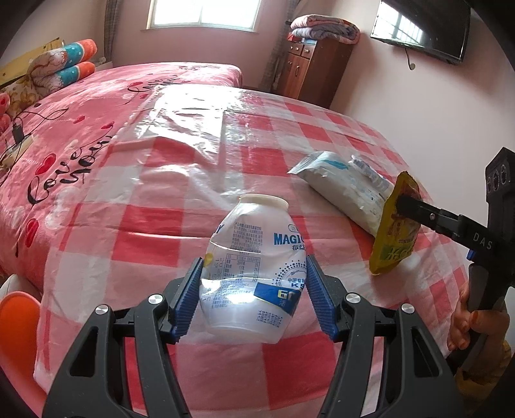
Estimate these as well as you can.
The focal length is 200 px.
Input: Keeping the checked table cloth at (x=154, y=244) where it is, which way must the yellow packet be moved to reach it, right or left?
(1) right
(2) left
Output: 2
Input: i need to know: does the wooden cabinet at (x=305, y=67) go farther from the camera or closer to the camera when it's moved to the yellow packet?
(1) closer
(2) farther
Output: 1
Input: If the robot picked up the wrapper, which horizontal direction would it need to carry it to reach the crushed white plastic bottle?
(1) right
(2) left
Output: 2
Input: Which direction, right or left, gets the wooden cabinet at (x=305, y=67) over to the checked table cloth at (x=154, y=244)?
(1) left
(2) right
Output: 1
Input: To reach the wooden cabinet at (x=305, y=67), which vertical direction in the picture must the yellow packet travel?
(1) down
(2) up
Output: 2
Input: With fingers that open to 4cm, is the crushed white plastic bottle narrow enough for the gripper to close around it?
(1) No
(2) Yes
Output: 1
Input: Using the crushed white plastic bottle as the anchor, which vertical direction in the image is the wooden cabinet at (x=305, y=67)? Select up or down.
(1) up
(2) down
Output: 1
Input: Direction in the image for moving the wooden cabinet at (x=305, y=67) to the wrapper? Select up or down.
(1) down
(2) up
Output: 1
